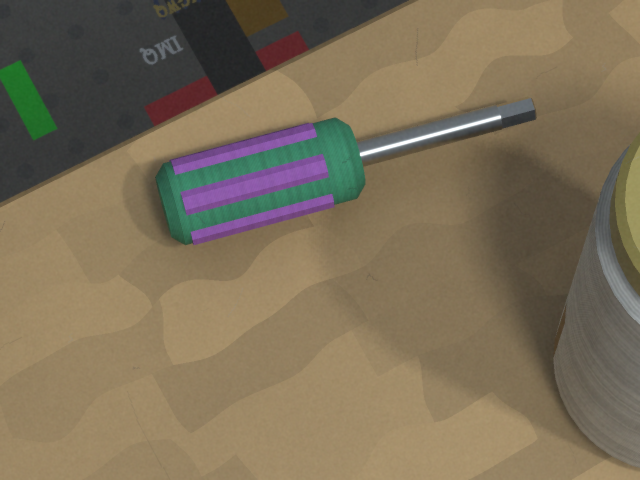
Input: Estimate how far from the lens the screwdriver at pixel column 299, row 170 is.
Output: 0.665 metres
Input: What's the z-distance of the spot at pixel column 267, row 195 from the camera?
Output: 0.666 metres
Input: If you measured from the camera, would the spot at pixel column 26, row 179 or the spot at pixel column 569, row 271 be closer?
Output: The spot at pixel column 569, row 271
Input: Range to the spot at pixel column 177, row 462?
Output: 0.664 metres
Input: Give me the range from the camera to the spot at pixel column 279, row 181.
Output: 0.665 metres
Input: Depth reading at the spot at pixel column 627, row 374?
Output: 0.594 metres
Input: Depth estimate for the spot at pixel column 628, row 406, please.
Output: 0.614 metres
